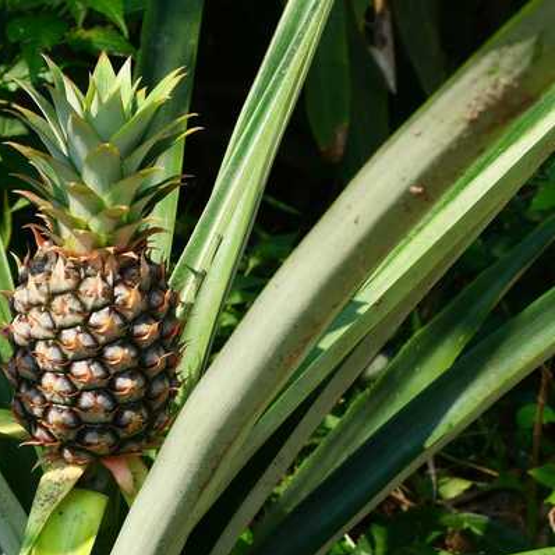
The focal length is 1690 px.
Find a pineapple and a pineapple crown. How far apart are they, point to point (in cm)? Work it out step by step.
Pineapple: pixel (96, 272), depth ≈ 108.7 cm
Pineapple crown: pixel (99, 156), depth ≈ 106.6 cm
Difference across the image ≈ 7.3 cm
Depth difference = 108.7 − 106.6 = 2.1 cm
Straight-line distance = √(difference across the image² + depth difference²) = √(7.3² + 2.1²) = 7.6 cm
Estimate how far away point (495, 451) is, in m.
1.610
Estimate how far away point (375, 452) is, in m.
1.161
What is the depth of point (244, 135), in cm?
119.1
